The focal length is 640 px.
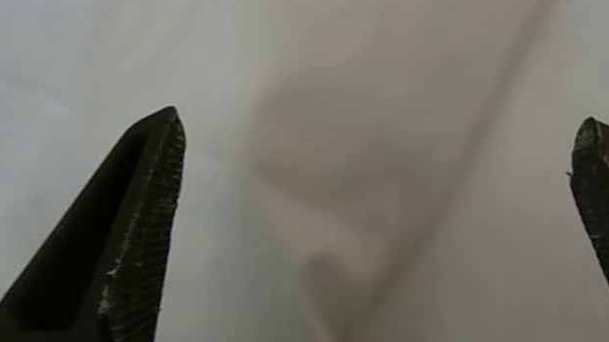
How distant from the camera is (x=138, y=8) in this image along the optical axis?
0.176 meters

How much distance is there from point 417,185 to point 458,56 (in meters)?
0.042

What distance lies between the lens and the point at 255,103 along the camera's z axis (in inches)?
6.30

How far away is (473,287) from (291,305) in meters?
0.068

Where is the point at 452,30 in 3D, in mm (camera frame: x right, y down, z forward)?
(45, -43, 190)

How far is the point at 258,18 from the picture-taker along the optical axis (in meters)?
0.164

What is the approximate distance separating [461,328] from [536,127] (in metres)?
0.071

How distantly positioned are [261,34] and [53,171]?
7.3 cm

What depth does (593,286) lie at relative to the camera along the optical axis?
0.186m

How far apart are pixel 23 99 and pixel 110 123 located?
34 mm

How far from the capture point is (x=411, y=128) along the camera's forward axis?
0.185m

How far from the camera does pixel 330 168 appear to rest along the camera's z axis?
0.553ft

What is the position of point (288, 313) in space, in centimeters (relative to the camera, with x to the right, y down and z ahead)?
(-0.4, 3.6, 16.2)

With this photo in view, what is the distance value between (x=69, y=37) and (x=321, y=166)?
0.273 ft

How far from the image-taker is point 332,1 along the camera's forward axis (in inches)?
6.61

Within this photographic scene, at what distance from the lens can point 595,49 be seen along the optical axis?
211 mm

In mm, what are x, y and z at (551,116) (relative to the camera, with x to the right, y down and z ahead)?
(83, -18, 210)

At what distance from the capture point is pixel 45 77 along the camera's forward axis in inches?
7.40
